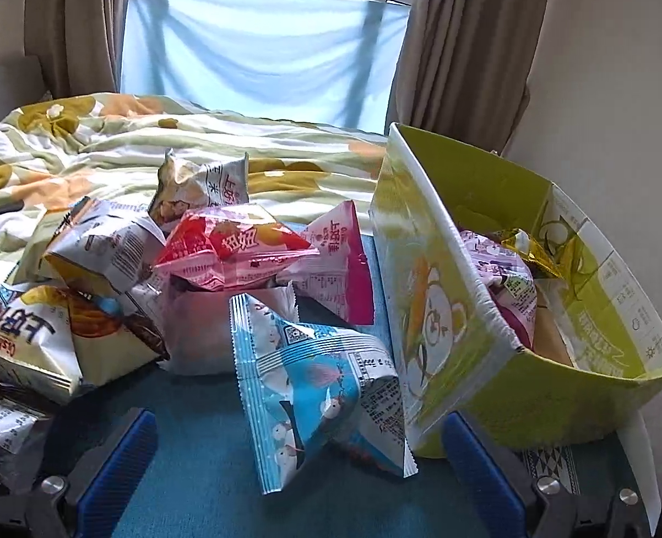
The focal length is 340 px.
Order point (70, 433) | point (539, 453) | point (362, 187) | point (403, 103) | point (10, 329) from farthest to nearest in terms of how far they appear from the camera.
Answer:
point (403, 103) > point (362, 187) > point (539, 453) > point (70, 433) > point (10, 329)

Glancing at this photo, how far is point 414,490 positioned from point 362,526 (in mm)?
43

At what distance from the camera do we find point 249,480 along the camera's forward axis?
0.17 metres

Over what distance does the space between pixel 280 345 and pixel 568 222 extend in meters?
0.37

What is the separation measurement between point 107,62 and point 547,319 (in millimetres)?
1554

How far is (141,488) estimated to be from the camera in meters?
0.14

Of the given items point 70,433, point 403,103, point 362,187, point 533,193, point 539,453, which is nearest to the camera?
point 70,433

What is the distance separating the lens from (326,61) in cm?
123.1

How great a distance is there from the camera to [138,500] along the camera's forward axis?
139mm

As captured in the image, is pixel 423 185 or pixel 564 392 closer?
pixel 564 392

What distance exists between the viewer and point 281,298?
0.25 meters

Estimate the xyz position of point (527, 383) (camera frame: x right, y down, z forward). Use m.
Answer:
(0.091, 0.048, 0.128)

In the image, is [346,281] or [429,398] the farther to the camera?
[346,281]

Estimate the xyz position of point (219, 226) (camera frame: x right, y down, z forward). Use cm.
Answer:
(-7.4, -3.0, 21.9)

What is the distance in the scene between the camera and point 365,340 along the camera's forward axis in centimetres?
17.1

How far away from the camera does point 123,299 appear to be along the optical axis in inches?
7.17

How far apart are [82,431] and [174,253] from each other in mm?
137

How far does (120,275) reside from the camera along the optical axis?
7.04 inches

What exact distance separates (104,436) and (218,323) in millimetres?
112

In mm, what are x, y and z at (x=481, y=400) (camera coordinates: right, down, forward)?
(73, 59, 141)

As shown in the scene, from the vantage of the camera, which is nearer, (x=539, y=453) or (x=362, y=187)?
(x=539, y=453)

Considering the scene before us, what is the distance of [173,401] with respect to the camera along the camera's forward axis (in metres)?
0.20

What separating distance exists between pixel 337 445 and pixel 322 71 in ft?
4.70
